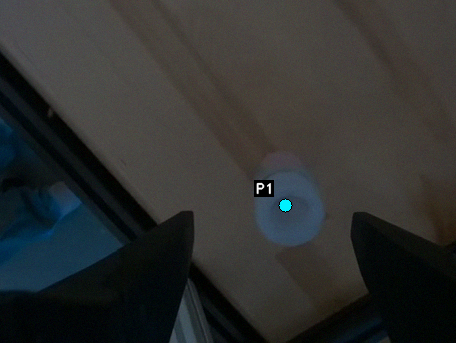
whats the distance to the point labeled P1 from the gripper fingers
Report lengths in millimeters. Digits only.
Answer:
35
